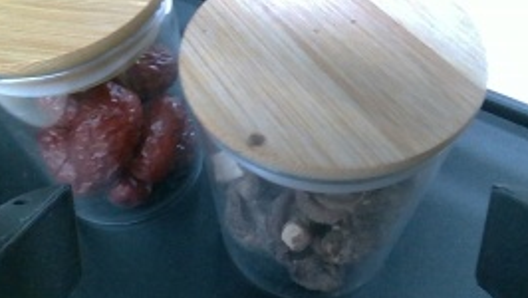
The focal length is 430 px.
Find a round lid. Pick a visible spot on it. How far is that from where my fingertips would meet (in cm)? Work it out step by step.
Where the fingertips would meet: at (273, 197), depth ≈ 11.2 cm
Round lid: at (332, 64), depth ≈ 9.4 cm
Ahead = object depth − fingertip depth = 9.4 − 11.2 = -1.8 cm
Right of the fingertips ≈ 1.1 cm
Down from the fingertips ≈ -3.0 cm
Total distance = √(ahead² + right² + down²) = √((-1.8)² + 1.1² + (-3.0)²) = 3.7 cm
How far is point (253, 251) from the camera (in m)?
0.133
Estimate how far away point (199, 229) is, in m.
0.170
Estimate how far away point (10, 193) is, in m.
0.184
